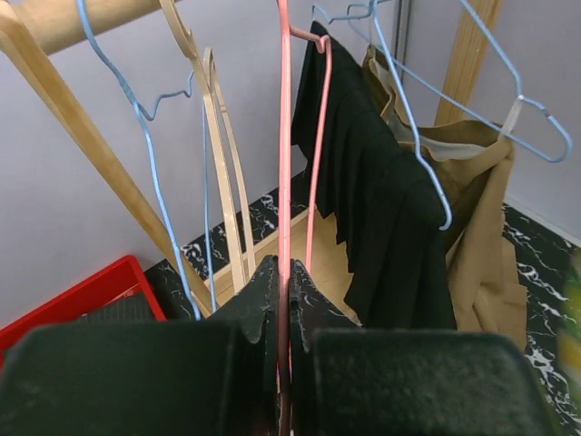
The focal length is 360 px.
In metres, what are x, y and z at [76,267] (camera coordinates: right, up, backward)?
(-0.408, -0.088, -0.665)

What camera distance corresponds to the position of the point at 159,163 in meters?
0.64

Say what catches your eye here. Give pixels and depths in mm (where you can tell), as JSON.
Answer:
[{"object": "pink hanger", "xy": [283, 136]}, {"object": "black garment", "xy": [381, 209], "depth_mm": 406}]

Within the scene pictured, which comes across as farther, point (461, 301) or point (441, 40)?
point (441, 40)

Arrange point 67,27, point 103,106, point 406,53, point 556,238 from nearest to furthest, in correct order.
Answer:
point 67,27 < point 103,106 < point 556,238 < point 406,53

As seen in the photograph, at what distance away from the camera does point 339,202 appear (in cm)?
55.8

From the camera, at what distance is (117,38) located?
1.589 ft

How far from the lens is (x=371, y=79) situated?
0.53 m

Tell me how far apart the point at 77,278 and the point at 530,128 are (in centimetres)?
91.5

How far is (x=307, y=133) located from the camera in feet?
2.15

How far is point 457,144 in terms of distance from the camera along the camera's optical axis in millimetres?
476

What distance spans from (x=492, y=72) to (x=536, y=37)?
0.10 metres

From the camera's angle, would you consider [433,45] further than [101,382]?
Yes

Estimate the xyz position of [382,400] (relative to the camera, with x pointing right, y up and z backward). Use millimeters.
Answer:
(10, -19, -37)

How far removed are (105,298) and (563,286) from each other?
34.40 inches

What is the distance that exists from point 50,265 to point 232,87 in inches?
18.05

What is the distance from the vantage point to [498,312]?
0.57 metres

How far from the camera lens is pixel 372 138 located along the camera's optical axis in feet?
1.36
